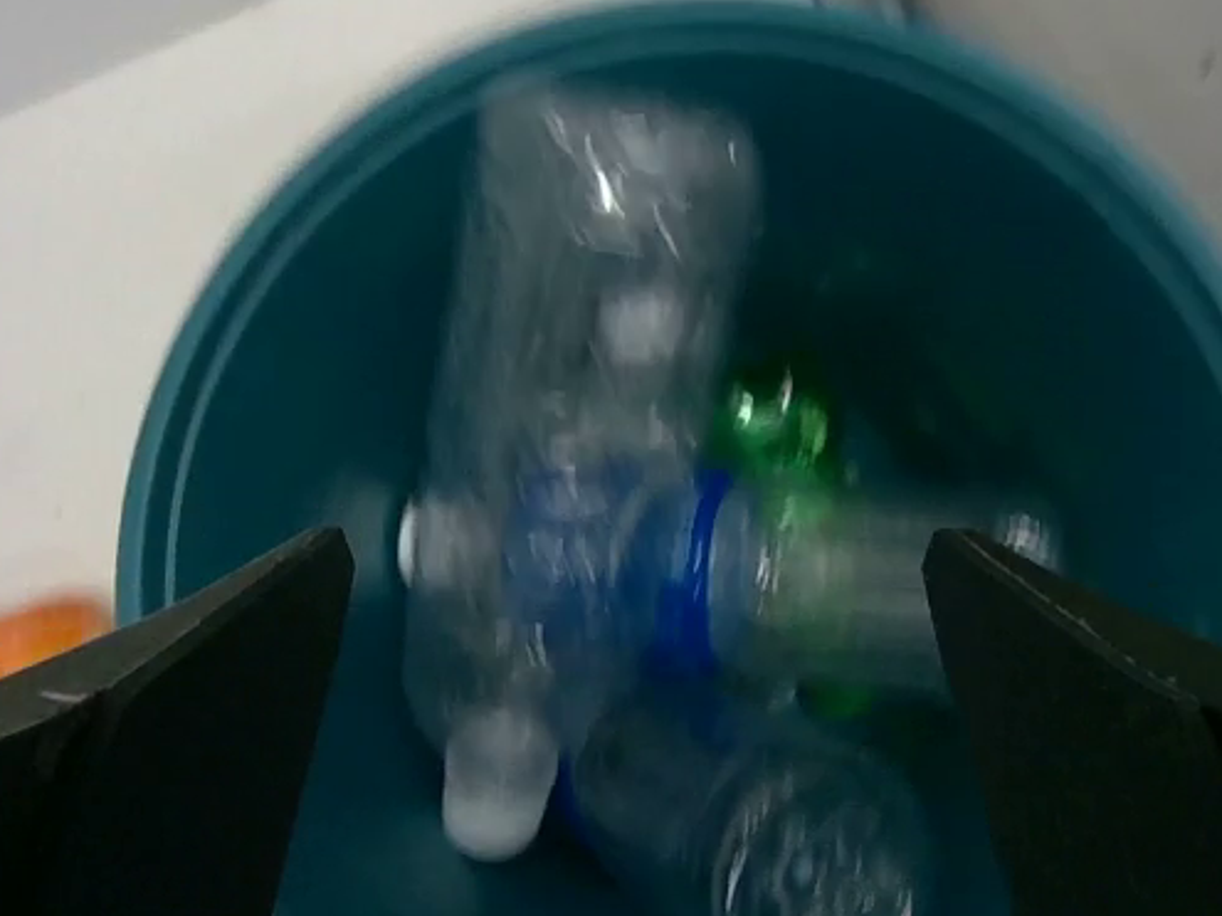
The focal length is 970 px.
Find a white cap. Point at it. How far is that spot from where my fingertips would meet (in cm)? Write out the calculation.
Where the fingertips would meet: pixel (633, 549), depth ≈ 14.9 cm
White cap: pixel (499, 759), depth ≈ 24.7 cm
Forward = object depth - fingertip depth = 24.7 - 14.9 = 9.8 cm
Right of the fingertips ≈ -3.5 cm
Down from the fingertips ≈ 6.9 cm
Total distance = sqrt(forward^2 + right^2 + down^2) = sqrt(9.8^2 + (-3.5)^2 + 6.9^2) = 12.5 cm
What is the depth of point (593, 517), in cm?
24.5
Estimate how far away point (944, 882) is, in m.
0.231
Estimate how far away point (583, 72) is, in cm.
22.8
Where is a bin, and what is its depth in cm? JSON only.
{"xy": [961, 230], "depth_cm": 26.2}
